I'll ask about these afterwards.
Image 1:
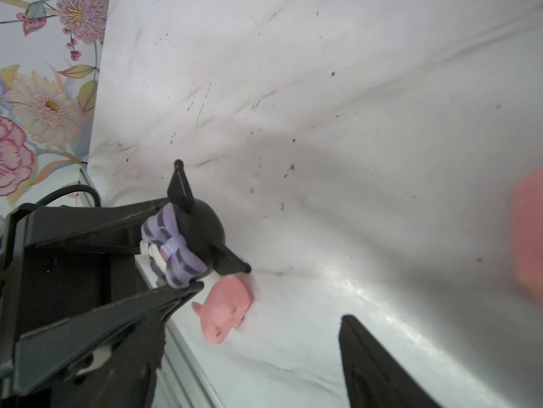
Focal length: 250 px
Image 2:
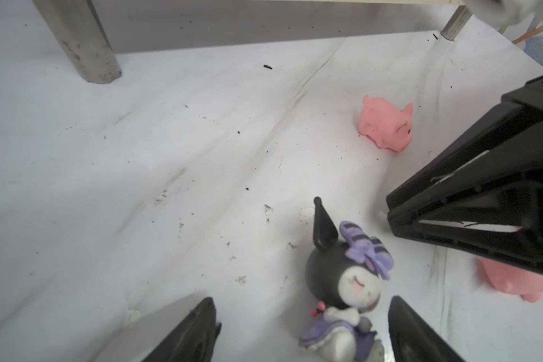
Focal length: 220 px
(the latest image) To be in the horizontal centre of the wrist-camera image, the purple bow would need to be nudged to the left.
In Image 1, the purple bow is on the left.
